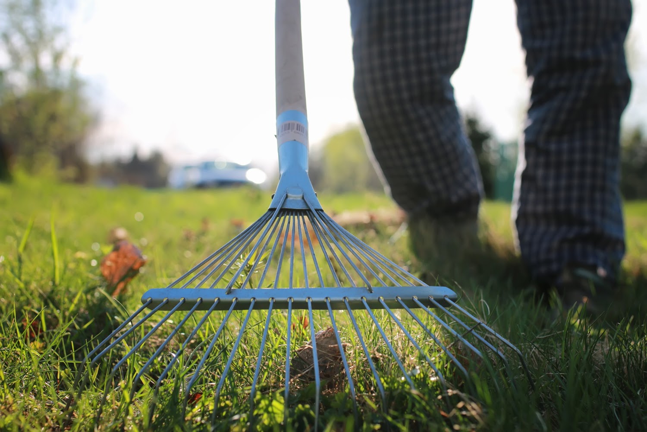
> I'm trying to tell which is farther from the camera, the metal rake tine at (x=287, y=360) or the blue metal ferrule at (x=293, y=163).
Probably the blue metal ferrule.
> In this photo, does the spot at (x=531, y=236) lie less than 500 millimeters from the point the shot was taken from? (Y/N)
N
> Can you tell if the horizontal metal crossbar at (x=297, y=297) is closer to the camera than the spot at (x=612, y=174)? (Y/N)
Y
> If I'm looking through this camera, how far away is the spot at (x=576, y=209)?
Depth: 79.0 centimeters.
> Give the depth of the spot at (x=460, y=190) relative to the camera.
It's 88.4 centimeters away.
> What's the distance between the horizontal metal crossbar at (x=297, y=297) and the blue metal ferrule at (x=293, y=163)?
That's roughly 18.9 centimeters.
